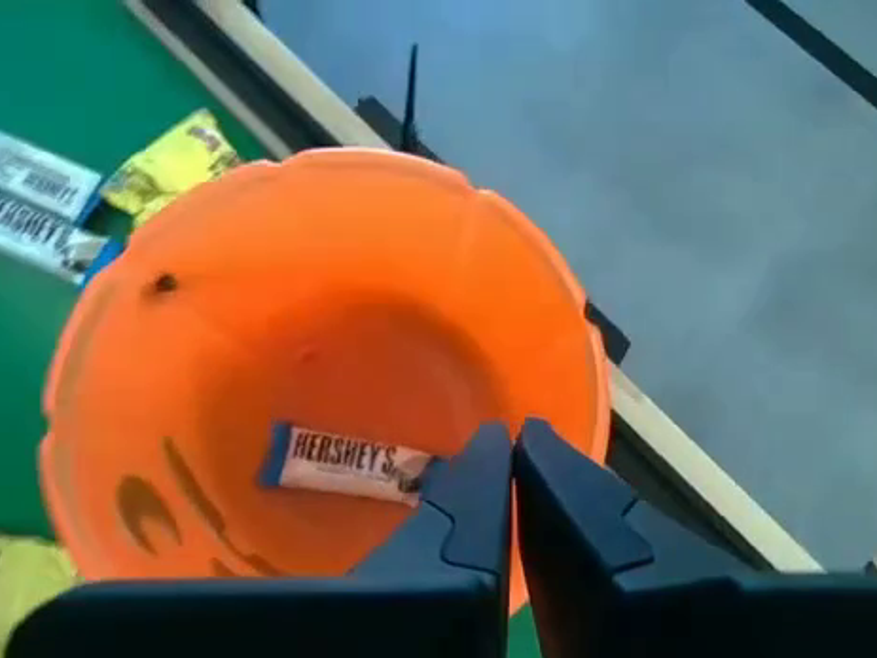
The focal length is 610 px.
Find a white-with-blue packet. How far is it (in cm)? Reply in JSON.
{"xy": [4, 162], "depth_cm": 33.4}
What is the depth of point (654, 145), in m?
1.372
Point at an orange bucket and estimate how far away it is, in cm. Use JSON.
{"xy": [341, 296], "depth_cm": 30.5}
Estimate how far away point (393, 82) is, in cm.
137.6
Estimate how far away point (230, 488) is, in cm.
27.6
